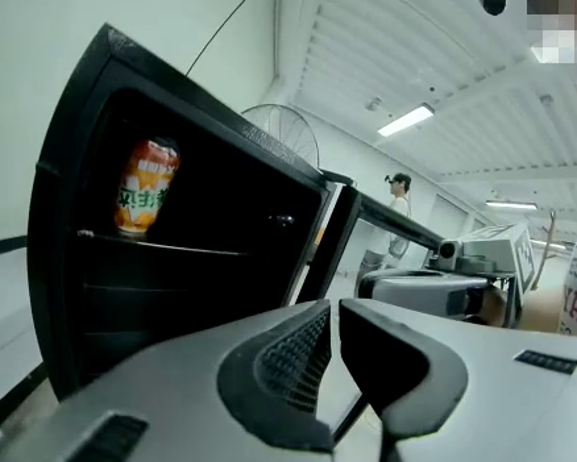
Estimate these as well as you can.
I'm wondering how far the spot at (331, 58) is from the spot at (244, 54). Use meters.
1.347m.

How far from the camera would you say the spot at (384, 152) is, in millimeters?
3640mm.

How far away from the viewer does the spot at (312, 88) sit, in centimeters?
289.0cm.

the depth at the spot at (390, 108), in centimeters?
243.4cm.

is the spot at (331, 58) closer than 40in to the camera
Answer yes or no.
No.

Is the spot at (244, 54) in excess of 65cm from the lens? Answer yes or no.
Yes.

